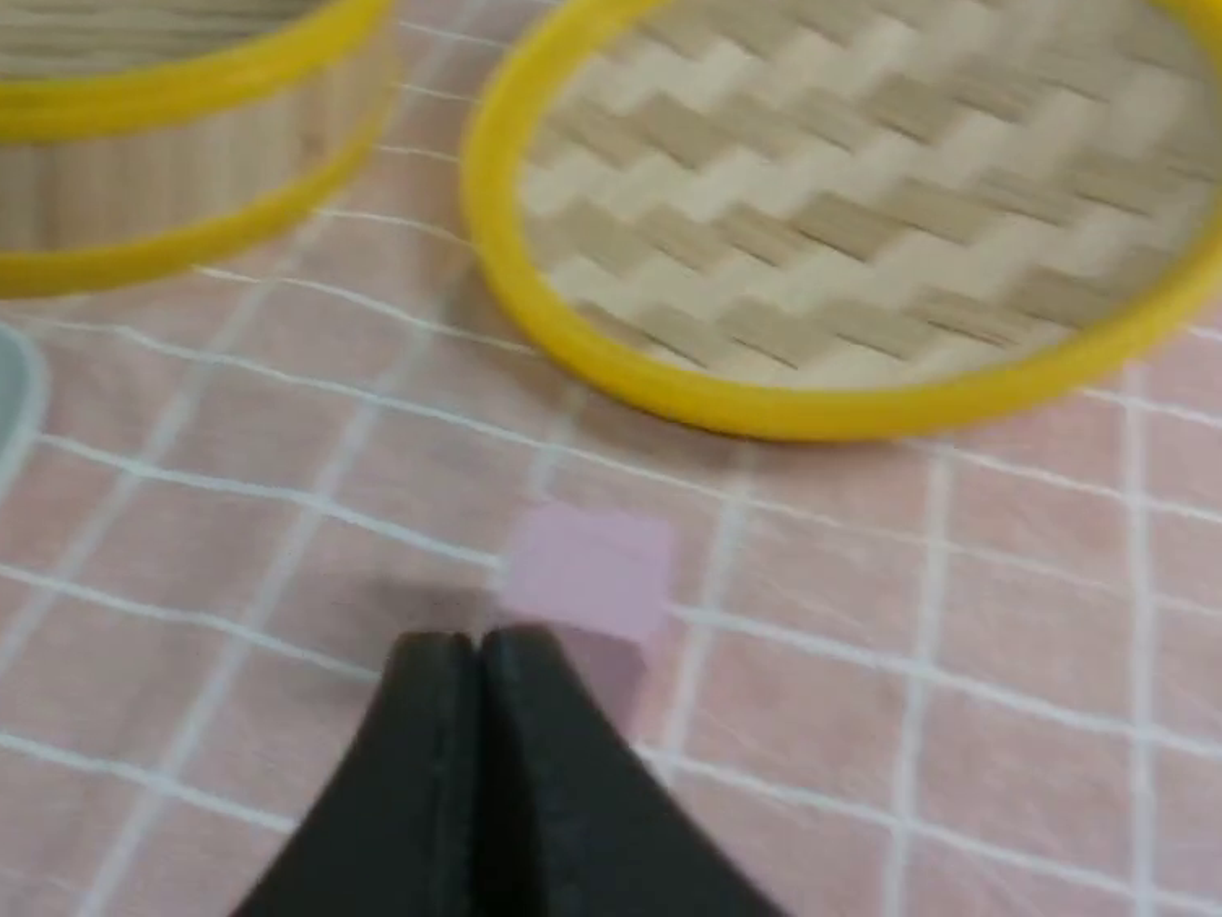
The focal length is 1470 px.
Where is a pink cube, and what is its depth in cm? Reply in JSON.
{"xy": [587, 561], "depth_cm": 30.1}
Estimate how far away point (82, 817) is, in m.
0.289
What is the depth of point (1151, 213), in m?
0.384
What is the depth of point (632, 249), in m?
0.433
